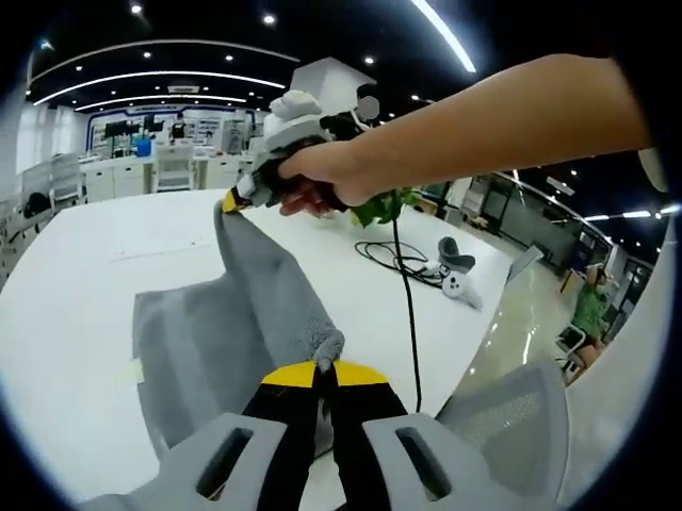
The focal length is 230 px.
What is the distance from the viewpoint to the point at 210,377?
223 mm

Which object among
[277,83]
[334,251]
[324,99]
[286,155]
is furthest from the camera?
[277,83]

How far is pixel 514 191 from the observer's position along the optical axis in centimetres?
465.9

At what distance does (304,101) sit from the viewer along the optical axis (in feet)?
0.713

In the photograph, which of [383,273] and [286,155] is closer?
[286,155]

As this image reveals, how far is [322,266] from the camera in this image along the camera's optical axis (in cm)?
55.5

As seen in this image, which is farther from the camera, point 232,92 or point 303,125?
point 232,92

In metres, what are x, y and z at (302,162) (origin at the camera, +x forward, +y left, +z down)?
(0.224, 0.036, -0.103)

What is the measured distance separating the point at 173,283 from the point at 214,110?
263.11 inches

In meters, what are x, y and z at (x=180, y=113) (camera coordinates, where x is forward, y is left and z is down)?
(4.034, 4.170, -3.931)

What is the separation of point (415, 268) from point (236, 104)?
6820 mm

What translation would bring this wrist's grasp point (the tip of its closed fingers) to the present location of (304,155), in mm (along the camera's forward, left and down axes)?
(96, 31, -160)

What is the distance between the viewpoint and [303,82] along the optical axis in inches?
121.99

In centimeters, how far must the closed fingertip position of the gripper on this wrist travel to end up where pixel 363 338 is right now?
26.1

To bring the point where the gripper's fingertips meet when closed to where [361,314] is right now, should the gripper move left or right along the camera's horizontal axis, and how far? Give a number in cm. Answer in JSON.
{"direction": "right", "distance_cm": 5.3}

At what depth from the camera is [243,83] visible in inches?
165.43

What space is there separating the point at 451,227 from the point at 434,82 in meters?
3.061

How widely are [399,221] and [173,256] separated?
106.8 centimetres

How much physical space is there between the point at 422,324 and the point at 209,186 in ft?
8.987

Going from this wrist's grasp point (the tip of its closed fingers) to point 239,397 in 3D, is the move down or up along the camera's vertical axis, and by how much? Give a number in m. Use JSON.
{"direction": "down", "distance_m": 0.113}

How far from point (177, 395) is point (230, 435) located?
0.233 meters

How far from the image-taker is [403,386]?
0.285 metres

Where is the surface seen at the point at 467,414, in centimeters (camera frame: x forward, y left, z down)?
(22.0, -18.5, 21.8)

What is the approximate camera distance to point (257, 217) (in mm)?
753

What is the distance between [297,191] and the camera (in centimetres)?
27.3

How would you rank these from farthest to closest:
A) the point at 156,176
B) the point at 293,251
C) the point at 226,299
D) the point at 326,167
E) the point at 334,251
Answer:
the point at 156,176, the point at 334,251, the point at 293,251, the point at 226,299, the point at 326,167

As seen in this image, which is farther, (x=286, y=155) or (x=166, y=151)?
(x=166, y=151)
